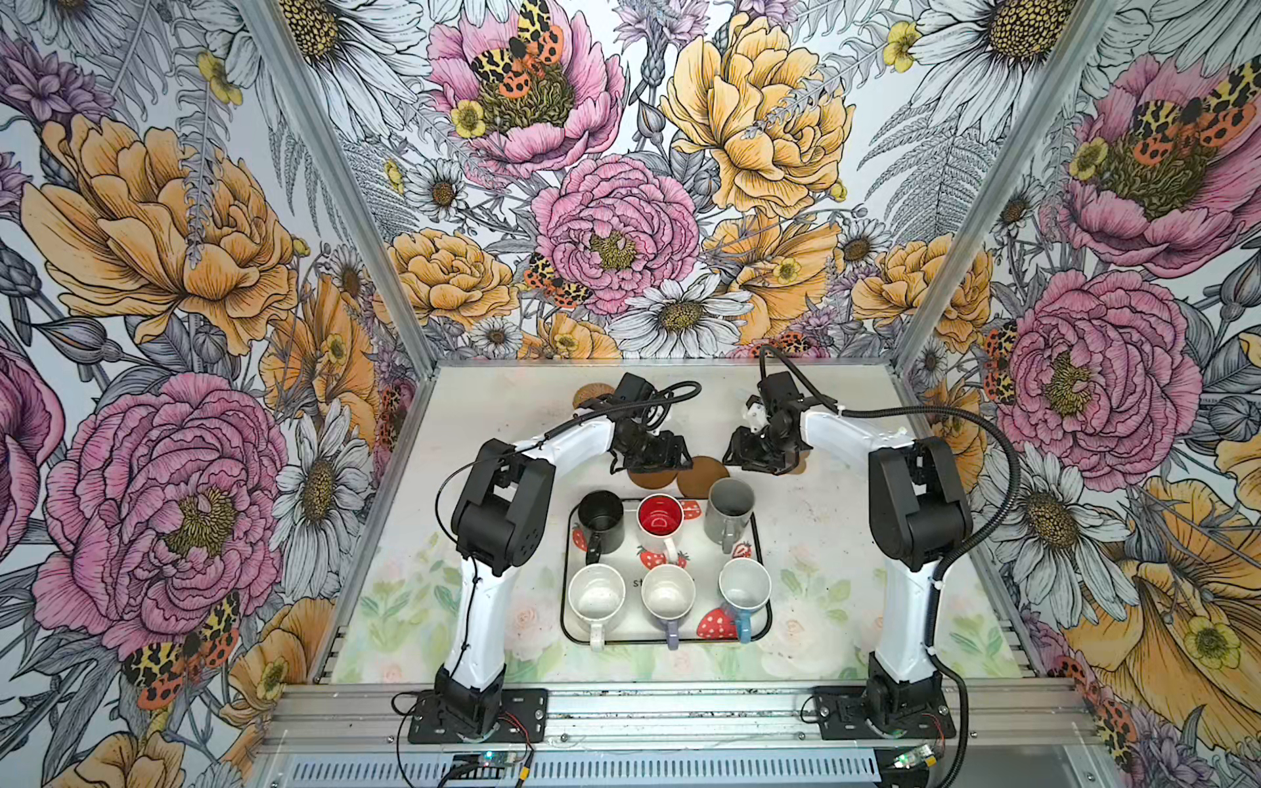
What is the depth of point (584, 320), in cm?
119.2
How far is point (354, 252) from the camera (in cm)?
99.2
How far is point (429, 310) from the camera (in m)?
1.174
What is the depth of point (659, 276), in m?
1.101
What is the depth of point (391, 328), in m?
1.122
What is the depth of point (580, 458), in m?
0.677
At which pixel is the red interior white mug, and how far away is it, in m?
(659, 517), 0.949 m
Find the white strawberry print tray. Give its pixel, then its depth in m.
(703, 557), 0.929 m
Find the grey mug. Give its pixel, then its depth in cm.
(726, 516), 84.1 cm
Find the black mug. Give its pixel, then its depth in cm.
(601, 514), 93.3 cm
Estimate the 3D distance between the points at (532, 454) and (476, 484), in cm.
7.1
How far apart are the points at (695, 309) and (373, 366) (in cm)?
71.7
